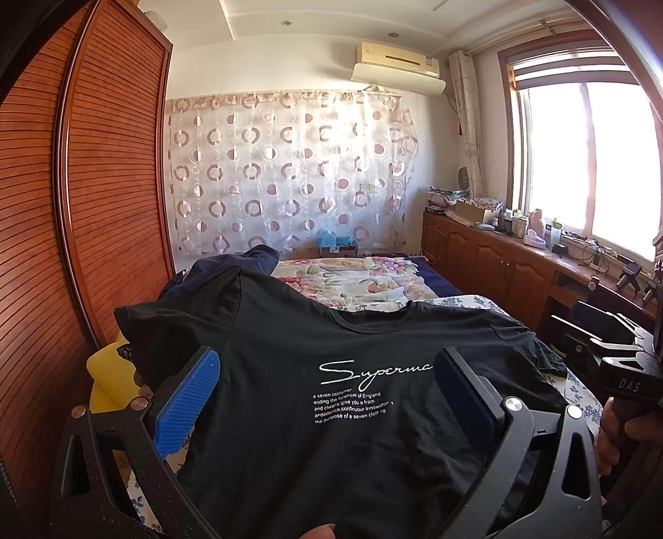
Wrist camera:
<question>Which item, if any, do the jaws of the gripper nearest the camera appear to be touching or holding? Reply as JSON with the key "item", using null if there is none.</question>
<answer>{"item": "black T-shirt"}</answer>
<question>Tell me which of point (194, 156) and point (128, 195) sits nearer to the lens. Answer in a sentence.</question>
<answer>That's point (128, 195).</answer>
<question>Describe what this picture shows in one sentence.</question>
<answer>A gripper's two jaws reach towards a black T-shirt with white lettering spread out over a bed, in a bedroom with a wooden wardrobe, a patterned curtain and a bright window above a cluttered wooden counter.</answer>
<question>How far into the scene is the black T-shirt at (332, 415), counting from the camera? Answer in a sentence.</question>
<answer>It's about 255 millimetres away.</answer>
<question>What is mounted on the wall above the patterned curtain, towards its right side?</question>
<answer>An air conditioner</answer>
<question>How far does the camera sit from point (376, 372)? Answer in a sentence.</question>
<answer>That's 320 millimetres.</answer>
